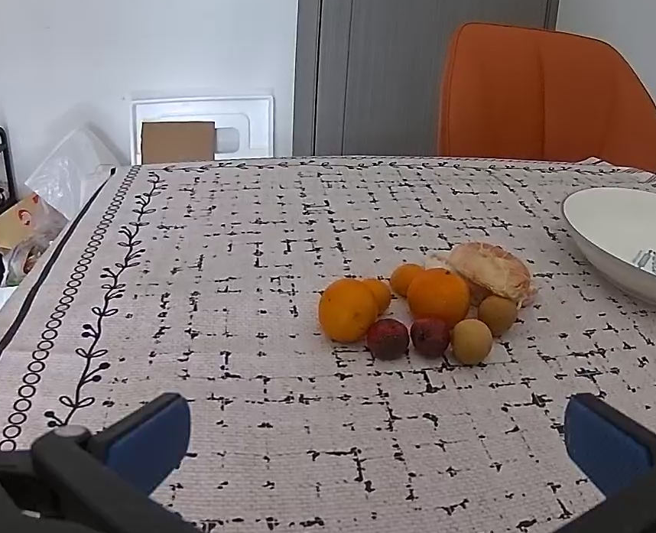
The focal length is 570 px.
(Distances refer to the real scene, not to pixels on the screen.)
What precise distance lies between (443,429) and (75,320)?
0.245 meters

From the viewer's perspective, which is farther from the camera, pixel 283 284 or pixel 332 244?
pixel 332 244

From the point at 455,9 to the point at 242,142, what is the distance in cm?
83.2

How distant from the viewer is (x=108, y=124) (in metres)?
1.769

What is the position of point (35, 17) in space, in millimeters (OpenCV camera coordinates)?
(-976, -800, 1560)

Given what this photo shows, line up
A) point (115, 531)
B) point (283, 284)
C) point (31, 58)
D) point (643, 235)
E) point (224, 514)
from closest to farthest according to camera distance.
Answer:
point (115, 531) < point (224, 514) < point (283, 284) < point (643, 235) < point (31, 58)

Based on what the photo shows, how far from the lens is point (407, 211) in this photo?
524mm

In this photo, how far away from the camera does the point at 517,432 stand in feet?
0.933

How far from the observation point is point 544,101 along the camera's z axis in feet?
3.136

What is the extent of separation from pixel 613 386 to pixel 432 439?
127mm

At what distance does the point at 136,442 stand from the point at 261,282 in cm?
29.1

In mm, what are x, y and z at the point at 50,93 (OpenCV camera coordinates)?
(-943, -570, 1689)

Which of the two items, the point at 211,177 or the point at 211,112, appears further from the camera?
the point at 211,112

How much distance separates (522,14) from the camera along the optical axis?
174.2 centimetres

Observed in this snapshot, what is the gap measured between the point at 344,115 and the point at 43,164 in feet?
3.267

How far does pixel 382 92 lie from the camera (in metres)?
1.822

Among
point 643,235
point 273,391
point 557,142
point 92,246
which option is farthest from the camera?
point 557,142

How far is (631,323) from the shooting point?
1.223ft

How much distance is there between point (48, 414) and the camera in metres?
0.281

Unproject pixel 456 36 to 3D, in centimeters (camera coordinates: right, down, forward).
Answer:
(21.2, -39.0, 89.0)

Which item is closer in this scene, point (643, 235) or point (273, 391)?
point (273, 391)

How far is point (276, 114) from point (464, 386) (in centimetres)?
163.6

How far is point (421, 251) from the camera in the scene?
1.489 feet
